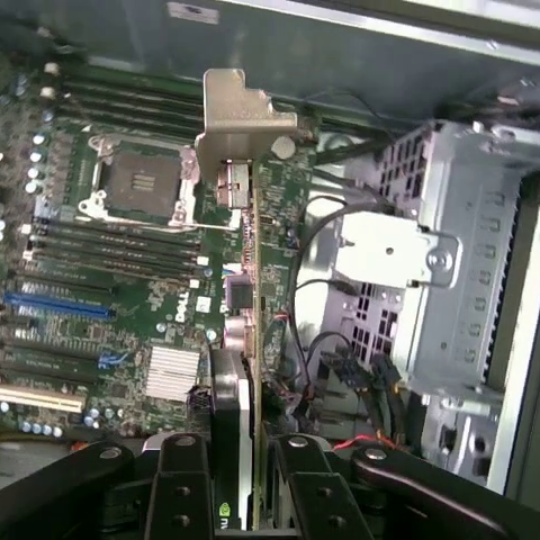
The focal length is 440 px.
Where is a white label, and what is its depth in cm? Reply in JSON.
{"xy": [189, 16], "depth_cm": 27.4}
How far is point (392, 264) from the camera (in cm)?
31.1
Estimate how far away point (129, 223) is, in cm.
38.1
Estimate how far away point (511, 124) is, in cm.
28.4
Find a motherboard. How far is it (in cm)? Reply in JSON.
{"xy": [97, 242], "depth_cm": 38.1}
